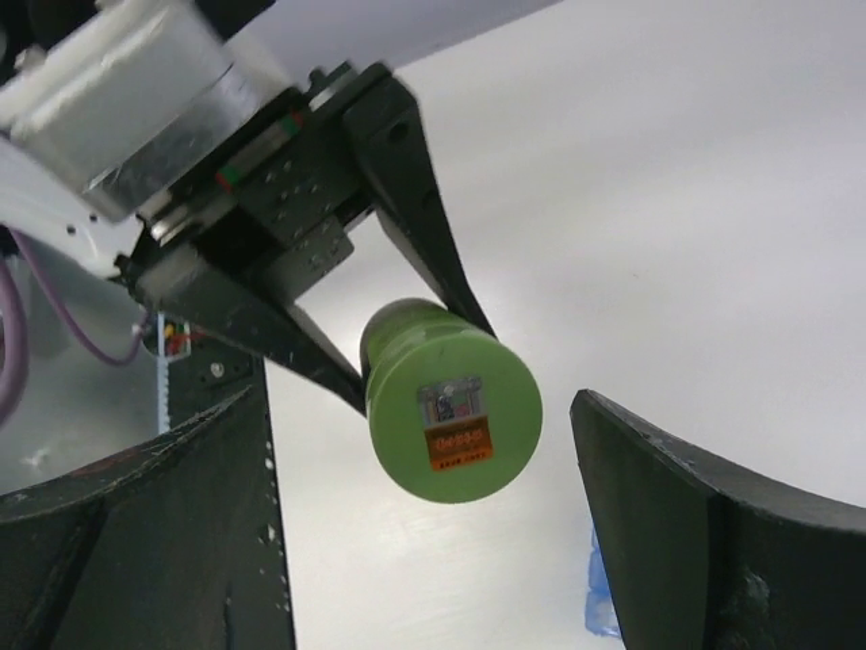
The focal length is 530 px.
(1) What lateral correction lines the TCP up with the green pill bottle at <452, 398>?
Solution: 0.9 centimeters right
